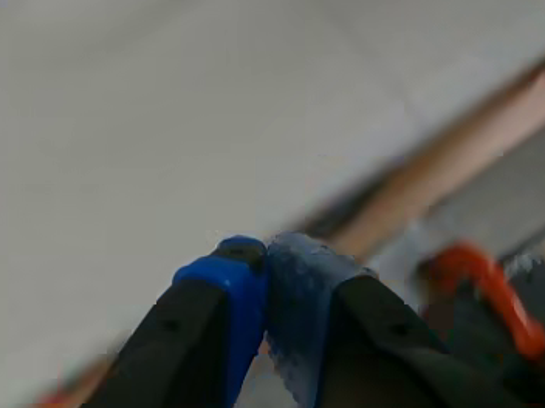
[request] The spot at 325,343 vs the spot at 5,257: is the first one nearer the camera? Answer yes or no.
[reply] yes
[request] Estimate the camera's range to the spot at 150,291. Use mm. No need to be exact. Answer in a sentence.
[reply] The spot at 150,291 sits about 255 mm away.
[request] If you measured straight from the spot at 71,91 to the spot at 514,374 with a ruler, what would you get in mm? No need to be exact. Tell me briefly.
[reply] Somewhere around 358 mm.
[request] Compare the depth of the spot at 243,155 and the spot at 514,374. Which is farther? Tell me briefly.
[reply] The spot at 514,374, by depth.
